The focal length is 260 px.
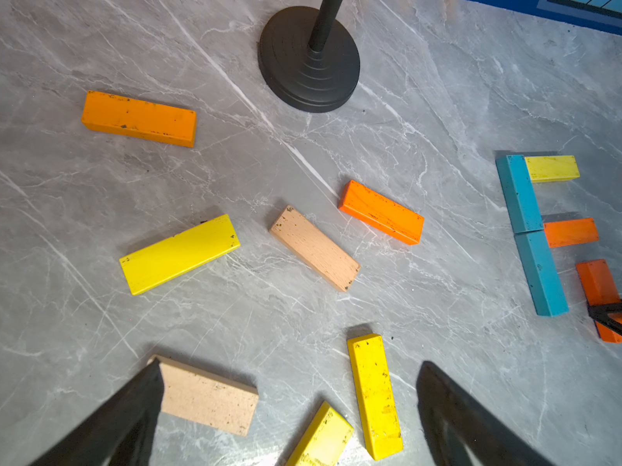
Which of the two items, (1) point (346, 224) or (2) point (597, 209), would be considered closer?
(1) point (346, 224)

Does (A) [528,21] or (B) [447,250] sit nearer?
(B) [447,250]

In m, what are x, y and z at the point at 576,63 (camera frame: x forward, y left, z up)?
(0.443, -0.419, 0.252)

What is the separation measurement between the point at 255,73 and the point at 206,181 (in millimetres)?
124

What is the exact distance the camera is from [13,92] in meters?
0.20

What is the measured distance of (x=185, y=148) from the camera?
9.24 inches

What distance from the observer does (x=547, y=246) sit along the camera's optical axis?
330 millimetres

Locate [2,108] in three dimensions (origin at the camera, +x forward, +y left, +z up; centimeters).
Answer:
(19.5, 25.4, 9.6)

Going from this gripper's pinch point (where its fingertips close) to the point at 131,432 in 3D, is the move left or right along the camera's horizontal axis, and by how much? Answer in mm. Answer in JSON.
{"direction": "left", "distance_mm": 45}

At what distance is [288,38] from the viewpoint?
0.878 ft

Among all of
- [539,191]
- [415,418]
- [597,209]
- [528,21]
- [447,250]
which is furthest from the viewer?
[528,21]

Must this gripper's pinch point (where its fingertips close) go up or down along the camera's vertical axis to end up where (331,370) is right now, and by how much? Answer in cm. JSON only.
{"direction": "down", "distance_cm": 6.9}

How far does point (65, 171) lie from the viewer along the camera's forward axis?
20.2 centimetres

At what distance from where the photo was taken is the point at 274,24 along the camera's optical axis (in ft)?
0.88

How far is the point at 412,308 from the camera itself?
0.913ft

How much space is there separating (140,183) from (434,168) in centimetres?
31.3

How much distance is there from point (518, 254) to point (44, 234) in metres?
0.48

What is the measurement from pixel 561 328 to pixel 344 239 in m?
0.29

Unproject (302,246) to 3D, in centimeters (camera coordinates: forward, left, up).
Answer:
(23.9, 0.9, -1.1)

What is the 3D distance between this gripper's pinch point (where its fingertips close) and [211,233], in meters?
0.15

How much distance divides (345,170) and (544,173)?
0.879 feet

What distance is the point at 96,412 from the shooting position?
6.5 cm

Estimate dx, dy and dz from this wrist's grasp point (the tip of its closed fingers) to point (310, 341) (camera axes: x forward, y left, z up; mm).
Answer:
(145, -6, -44)

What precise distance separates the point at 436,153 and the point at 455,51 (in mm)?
154

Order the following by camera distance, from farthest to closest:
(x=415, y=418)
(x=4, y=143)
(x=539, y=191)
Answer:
1. (x=539, y=191)
2. (x=415, y=418)
3. (x=4, y=143)

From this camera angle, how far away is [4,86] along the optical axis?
198 mm

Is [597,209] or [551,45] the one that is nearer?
[597,209]
